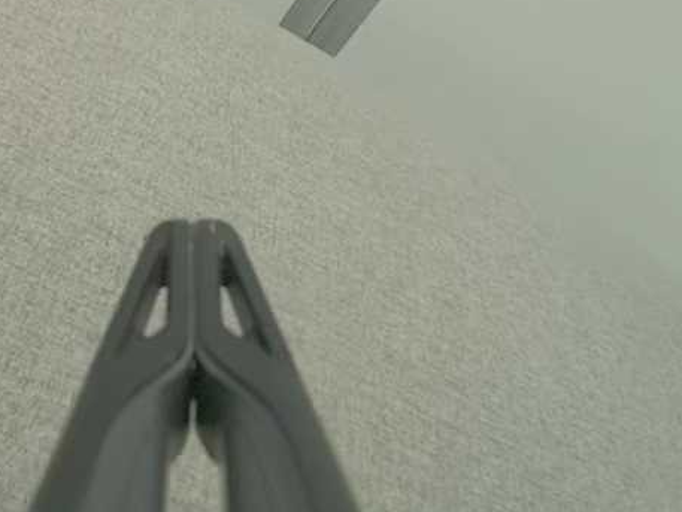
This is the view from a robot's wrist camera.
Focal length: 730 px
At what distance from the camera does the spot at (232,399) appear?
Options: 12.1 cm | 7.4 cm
7.4 cm
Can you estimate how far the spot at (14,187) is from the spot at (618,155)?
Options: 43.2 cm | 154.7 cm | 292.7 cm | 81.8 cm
81.8 cm
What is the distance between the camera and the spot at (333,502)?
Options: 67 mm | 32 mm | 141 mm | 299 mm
67 mm
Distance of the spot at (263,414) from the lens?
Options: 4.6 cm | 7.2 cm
7.2 cm
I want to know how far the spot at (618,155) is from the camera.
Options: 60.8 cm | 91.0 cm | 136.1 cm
91.0 cm
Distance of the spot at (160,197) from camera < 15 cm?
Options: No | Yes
No
